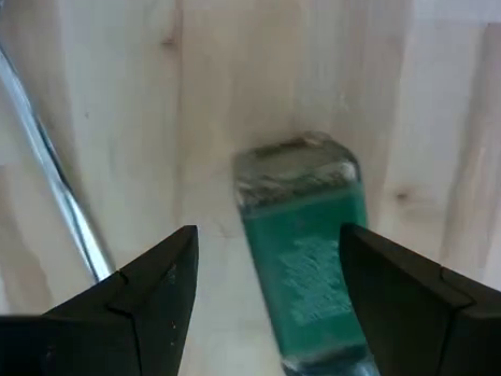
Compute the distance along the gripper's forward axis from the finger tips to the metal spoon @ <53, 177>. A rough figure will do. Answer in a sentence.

The gripper's remaining advance to be level with the metal spoon @ <53, 177> is 5 cm.

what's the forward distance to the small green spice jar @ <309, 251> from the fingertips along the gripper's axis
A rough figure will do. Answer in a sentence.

Along the gripper's pointing direction, the small green spice jar @ <309, 251> lies ahead of the fingertips by 1 cm.

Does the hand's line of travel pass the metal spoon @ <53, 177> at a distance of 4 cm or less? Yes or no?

No.

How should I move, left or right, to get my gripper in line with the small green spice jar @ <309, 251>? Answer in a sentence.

The small green spice jar @ <309, 251> lies to the gripper's right.

